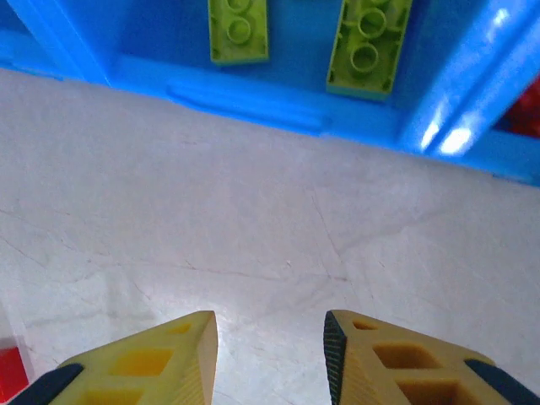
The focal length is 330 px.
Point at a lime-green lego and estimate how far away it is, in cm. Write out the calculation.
Location: (372, 25)
Endpoints: (336, 38), (399, 52)
Apparent size = √((399 - 336)² + (52 - 38)²) = 65 px
True size ≈ 3.1 cm
Depth = focal length × true size / apparent size = 330 × 3.1 / 65 = 15.7 cm
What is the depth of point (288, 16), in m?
0.184
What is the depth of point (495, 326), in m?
0.188
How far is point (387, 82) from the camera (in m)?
0.160
